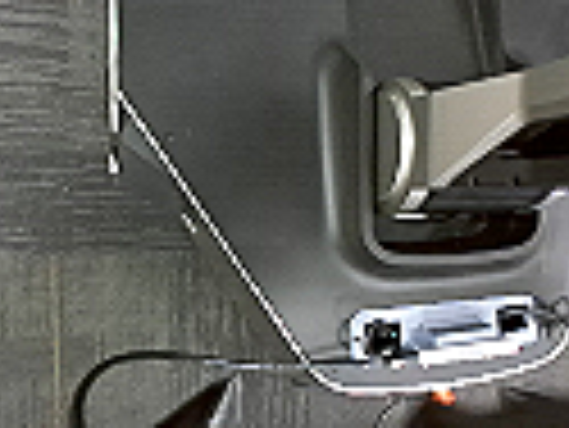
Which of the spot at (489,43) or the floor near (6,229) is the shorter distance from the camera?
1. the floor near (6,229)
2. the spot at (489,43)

2.

